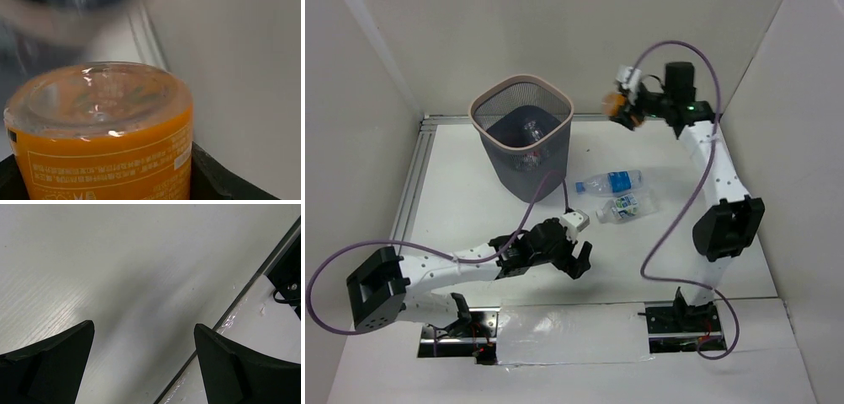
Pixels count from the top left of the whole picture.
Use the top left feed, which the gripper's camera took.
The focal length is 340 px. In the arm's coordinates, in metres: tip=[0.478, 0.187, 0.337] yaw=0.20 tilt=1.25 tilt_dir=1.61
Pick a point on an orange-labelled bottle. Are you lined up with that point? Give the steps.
Orange-labelled bottle: at (103, 176)
Where the gripper would land, going straight down: (115, 147)
Error right in the picture ≈ -0.026 m
Error up in the picture ≈ -0.020 m
Picture right, in the arm's axes = (cos(yaw), sin(yaw)) = (cos(0.20), sin(0.20)) = (0.980, 0.199)
Picture up, in the arm's axes = (-sin(yaw), cos(yaw)) = (-0.199, 0.980)
Move = error right · picture right + error up · picture up = -0.026 · (0.980, 0.199) + (-0.020) · (-0.199, 0.980) = (-0.021, -0.025) m
Goal = tip + move = (0.478, 0.187) + (-0.021, -0.025) = (0.457, 0.162) m
Distance to move = √((-0.021)² + (-0.025)²) = 0.033 m
Lined up (within 0.02 m)? 0.033 ≥ 0.02, so no
